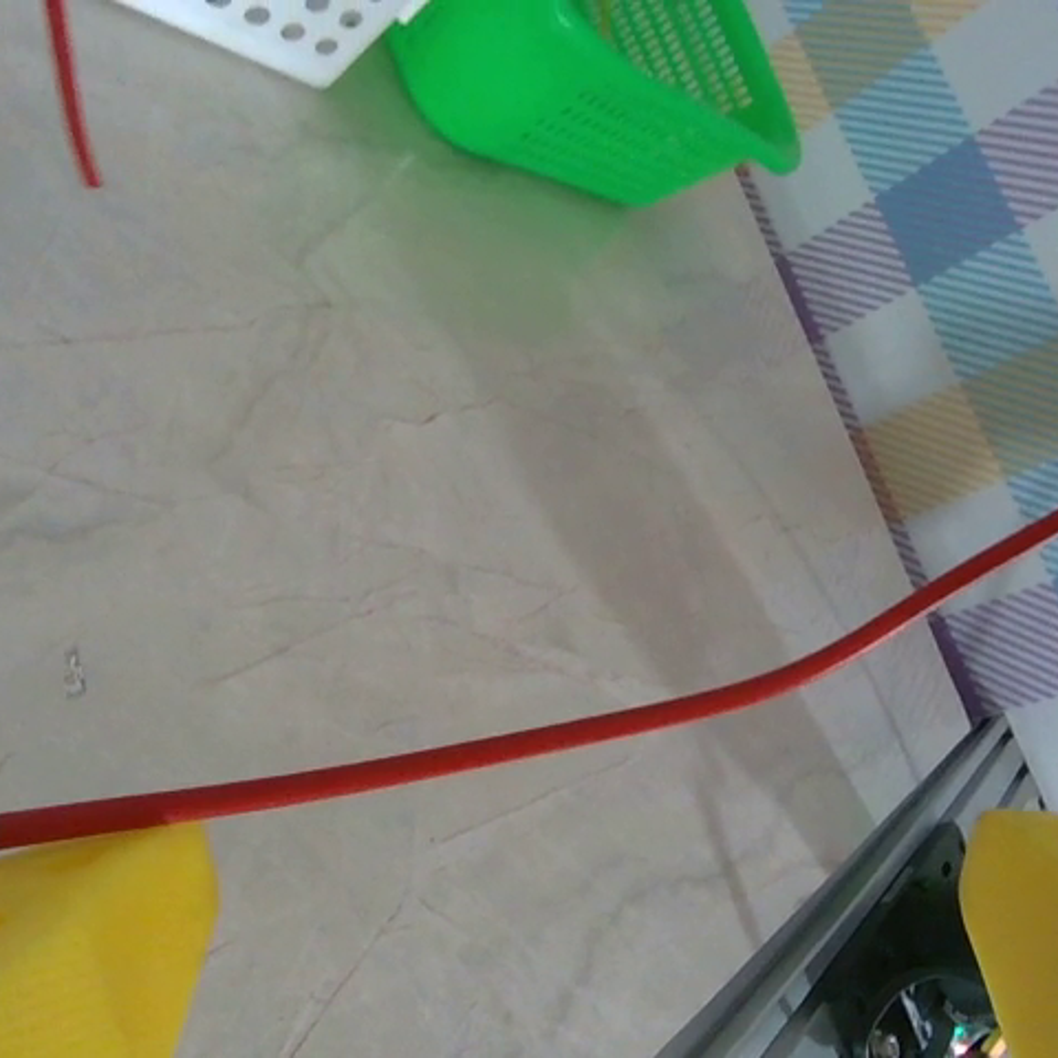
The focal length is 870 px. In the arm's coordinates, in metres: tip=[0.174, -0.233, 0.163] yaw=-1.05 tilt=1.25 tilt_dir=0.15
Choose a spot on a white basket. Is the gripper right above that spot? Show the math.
White basket: pixel (311, 42)
Spot straight below the gripper: (45, 999)
Error right in the picture ≈ -0.025 m (measured parallel to the ground, though from here the point appears right of the landing spot)
Error up in the picture ≈ 0.311 m
Picture right, in the arm's axes = (cos(yaw), sin(yaw)) = (cos(-1.05), sin(-1.05)) = (0.498, -0.867)
Picture up, in the arm's axes = (-sin(yaw), cos(yaw)) = (0.867, 0.498)
Move = error right × picture right + error up × picture up = -0.025 × (0.498, -0.867) + 0.311 × (0.867, 0.498) = (0.257, 0.177) m
Goal = tip + move = (0.174, -0.233) + (0.257, 0.177) = (0.431, -0.056) m
Length of the move = √(0.257² + 0.177²) = 0.312 m
Lined up (within 0.02 m)? 0.312 ≥ 0.02, so no
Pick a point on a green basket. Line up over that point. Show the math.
Green basket: pixel (629, 100)
Spot straight below the gripper: (45, 999)
Error right in the picture ≈ 0.085 m
Error up in the picture ≈ 0.342 m
Picture right, in the arm's axes = (cos(yaw), sin(yaw)) = (cos(-1.05), sin(-1.05)) = (0.498, -0.867)
Picture up, in the arm's axes = (-sin(yaw), cos(yaw)) = (0.867, 0.498)
Move = error right × picture right + error up × picture up = 0.085 × (0.498, -0.867) + 0.342 × (0.867, 0.498) = (0.339, 0.097) m
Goal = tip + move = (0.174, -0.233) + (0.339, 0.097) = (0.513, -0.136) m
Length of the move = √(0.339² + 0.097²) = 0.353 m
Lined up to begin with (within 0.02 m)? 0.353 ≥ 0.02, so no
